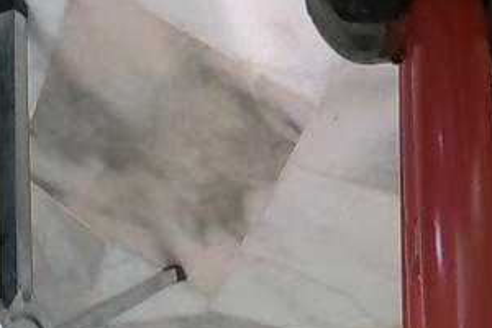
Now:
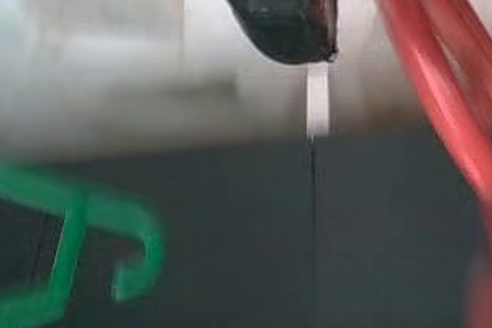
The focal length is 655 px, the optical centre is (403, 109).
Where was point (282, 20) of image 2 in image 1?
on the gripper
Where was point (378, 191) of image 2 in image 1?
out of view
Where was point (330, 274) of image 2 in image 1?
out of view
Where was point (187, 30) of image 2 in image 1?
out of view
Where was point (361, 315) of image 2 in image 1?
out of view
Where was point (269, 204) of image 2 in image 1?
out of view
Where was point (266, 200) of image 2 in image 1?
out of view
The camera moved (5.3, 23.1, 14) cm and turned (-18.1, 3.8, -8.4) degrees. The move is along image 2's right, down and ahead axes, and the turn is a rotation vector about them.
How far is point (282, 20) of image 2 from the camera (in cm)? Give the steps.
In image 1: it moves with the camera, so can't triangulate
Estimated depth ≈ 8.0 cm
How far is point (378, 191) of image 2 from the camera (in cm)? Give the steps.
In image 1: out of view, so can't triangulate
Estimated depth ≈ 92.8 cm
